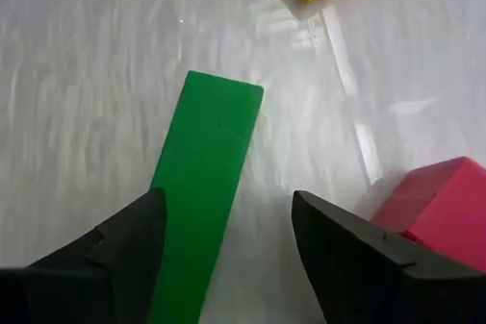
Q1. To crop this photo so the long green block at [204, 161] is cut out but the red block at [441, 209] stays in, which side should be trimmed: right or left?
A. right
B. left
A1. B

Q2. Which direction, left or right, is a sideways-moving arm going if it passes over the long green block at [204, 161] before the red block at [441, 209]?
A. right
B. left
A2. A

